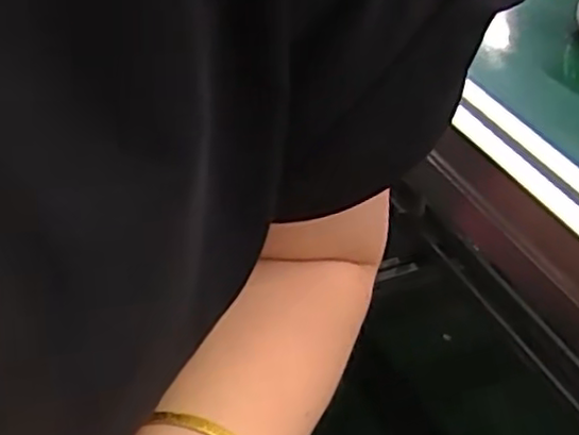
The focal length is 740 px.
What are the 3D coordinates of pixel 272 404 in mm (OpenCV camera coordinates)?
(-6, 70, 272)

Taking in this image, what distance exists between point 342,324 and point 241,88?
142 mm

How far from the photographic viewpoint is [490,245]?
0.415 meters

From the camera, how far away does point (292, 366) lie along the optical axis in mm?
286

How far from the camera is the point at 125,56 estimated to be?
183mm

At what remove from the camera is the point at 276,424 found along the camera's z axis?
26.9cm

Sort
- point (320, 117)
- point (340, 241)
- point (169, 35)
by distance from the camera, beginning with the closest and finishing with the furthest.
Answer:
point (169, 35)
point (320, 117)
point (340, 241)

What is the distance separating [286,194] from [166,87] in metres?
0.069

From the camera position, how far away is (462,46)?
0.245 m

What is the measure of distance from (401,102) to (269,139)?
0.047 metres

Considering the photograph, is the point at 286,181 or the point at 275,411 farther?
the point at 275,411

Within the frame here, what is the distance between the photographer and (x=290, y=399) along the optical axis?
0.912 ft

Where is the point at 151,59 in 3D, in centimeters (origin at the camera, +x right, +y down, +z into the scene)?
(-3.2, -3.7, 18.2)

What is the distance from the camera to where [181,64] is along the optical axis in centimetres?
18.4

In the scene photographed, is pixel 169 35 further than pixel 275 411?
No

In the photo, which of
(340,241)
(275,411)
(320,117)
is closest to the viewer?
(320,117)

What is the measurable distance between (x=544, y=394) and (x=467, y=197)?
4.71 inches

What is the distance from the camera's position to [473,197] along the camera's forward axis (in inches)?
16.59

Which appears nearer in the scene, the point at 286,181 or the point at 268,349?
the point at 286,181

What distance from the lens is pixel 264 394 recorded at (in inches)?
10.66

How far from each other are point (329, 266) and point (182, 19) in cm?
16.4

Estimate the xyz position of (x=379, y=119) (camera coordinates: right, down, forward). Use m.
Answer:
(0.030, -0.031, 0.240)

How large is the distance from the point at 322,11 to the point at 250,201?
63 mm
